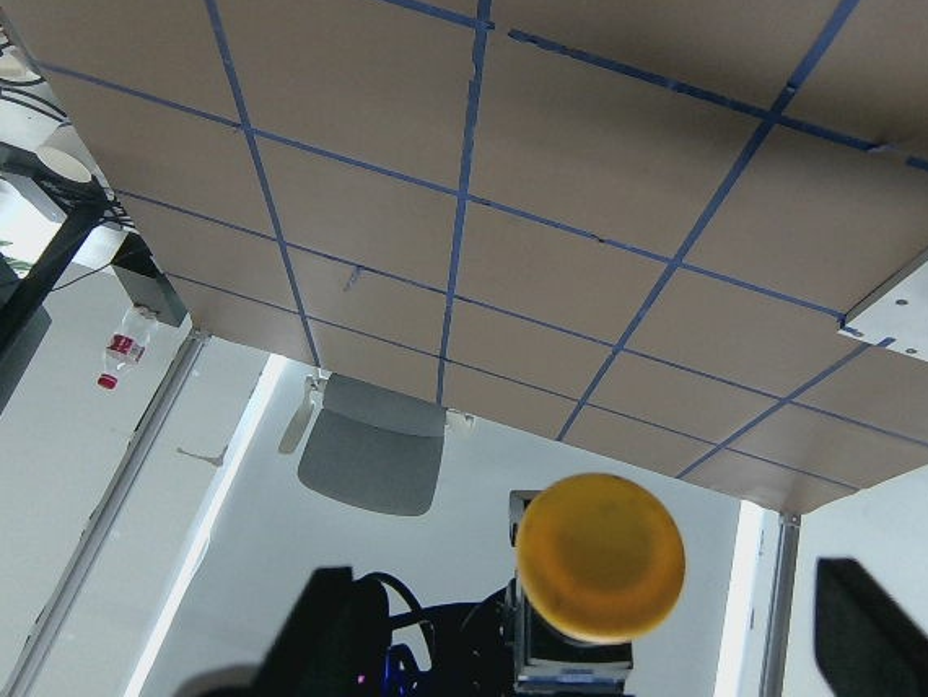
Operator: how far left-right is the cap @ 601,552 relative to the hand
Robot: Something like 0.7 centimetres right.
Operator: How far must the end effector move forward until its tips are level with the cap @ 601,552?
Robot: I'd say 2.2 centimetres.
